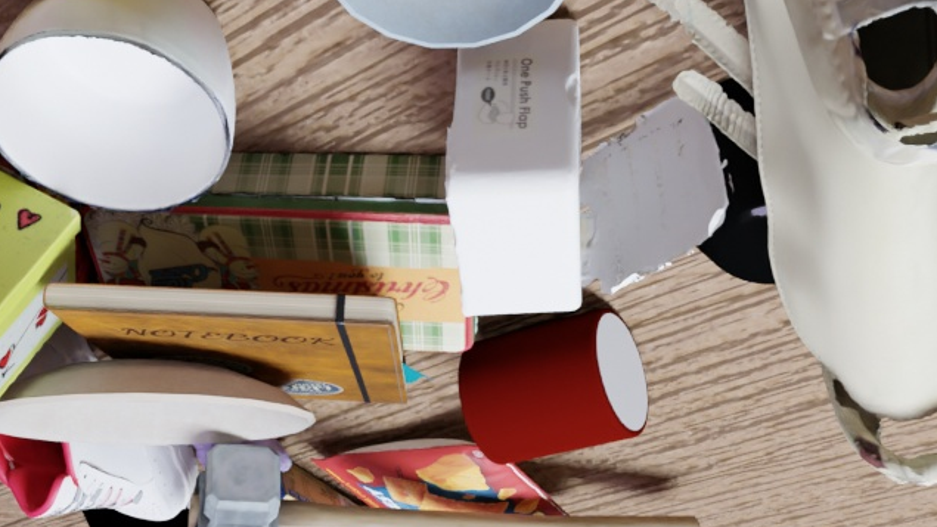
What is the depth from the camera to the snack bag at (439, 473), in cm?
91.1
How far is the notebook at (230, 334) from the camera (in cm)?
73.1
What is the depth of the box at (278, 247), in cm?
72.0
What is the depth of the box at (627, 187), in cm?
59.1
